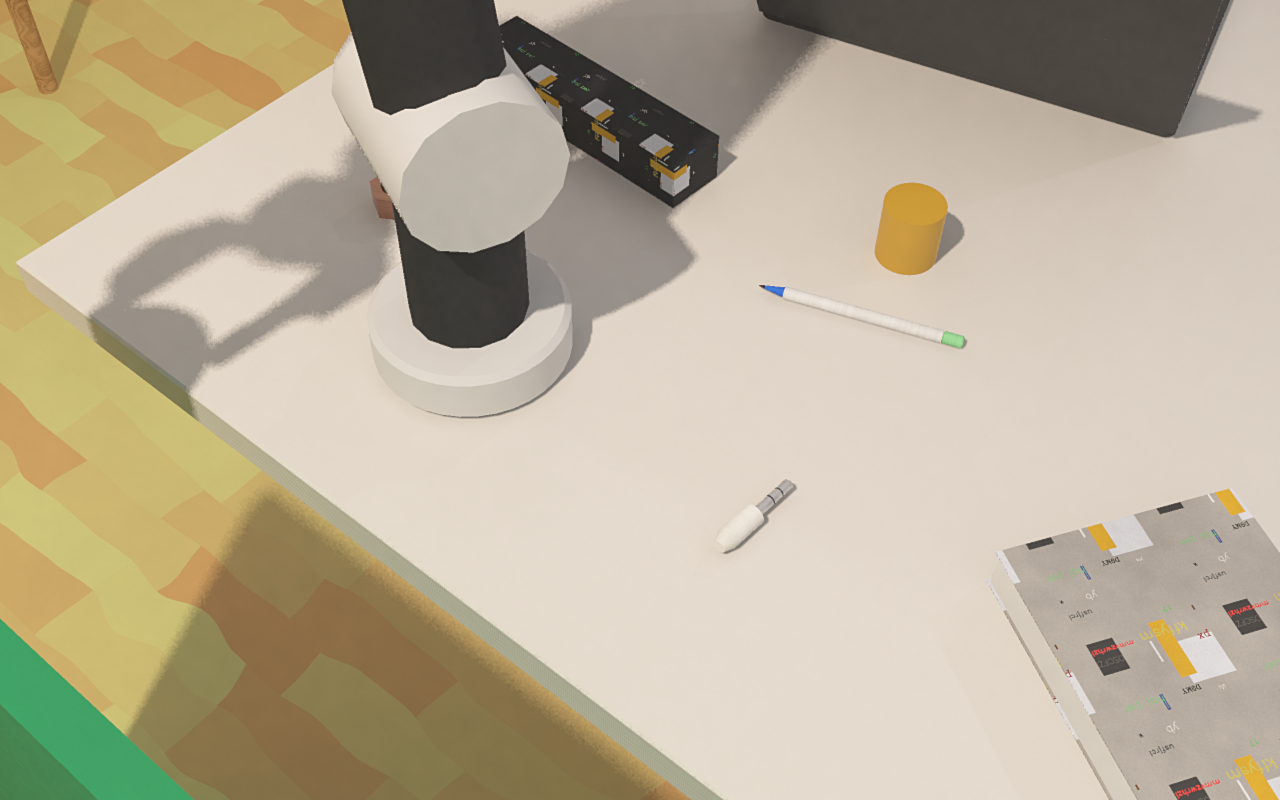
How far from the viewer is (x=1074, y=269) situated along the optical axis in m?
0.93

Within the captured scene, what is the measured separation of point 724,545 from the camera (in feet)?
2.54

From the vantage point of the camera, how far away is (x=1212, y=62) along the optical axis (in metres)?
1.08

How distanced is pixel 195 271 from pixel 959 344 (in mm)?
486

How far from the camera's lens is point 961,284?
921 millimetres

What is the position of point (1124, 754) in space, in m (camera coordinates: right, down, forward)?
(0.230, 0.168, 0.679)

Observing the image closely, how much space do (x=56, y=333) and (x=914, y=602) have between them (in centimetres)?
135.6

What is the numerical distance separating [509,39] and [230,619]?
77.7cm

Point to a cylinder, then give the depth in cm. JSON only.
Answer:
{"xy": [910, 228], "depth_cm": 89.5}

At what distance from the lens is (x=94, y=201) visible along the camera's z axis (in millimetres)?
1942

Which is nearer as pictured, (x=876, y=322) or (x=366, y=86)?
(x=366, y=86)

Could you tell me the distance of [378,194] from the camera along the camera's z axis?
945 millimetres

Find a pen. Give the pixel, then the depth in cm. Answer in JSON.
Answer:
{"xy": [868, 315], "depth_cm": 89.2}

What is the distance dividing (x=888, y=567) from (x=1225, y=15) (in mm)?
609

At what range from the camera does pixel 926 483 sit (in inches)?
32.14

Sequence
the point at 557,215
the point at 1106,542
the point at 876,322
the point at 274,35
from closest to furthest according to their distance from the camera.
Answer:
the point at 1106,542
the point at 876,322
the point at 557,215
the point at 274,35

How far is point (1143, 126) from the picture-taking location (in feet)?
3.34

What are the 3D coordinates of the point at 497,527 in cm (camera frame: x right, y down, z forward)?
(-7.9, 7.1, 79.3)

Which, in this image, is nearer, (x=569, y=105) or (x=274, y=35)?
(x=569, y=105)
